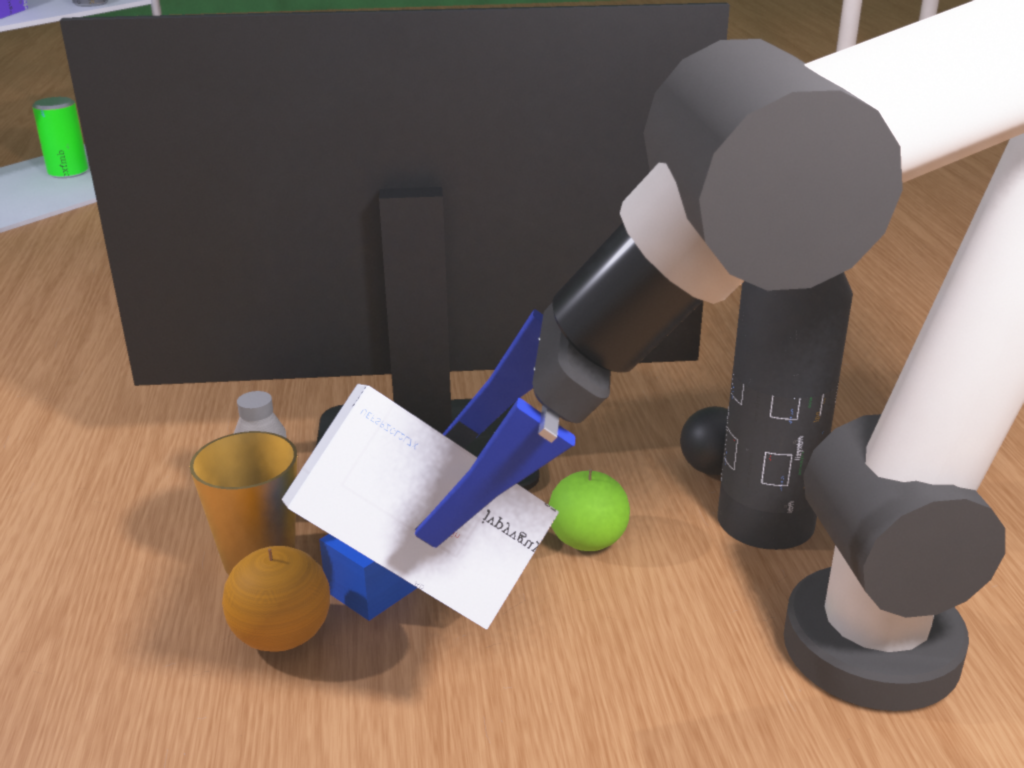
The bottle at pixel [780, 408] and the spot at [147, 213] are 57.0 centimeters apart.
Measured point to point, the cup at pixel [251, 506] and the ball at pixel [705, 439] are 42.2 centimeters apart.
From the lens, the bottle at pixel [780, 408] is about 89.1 centimeters away.
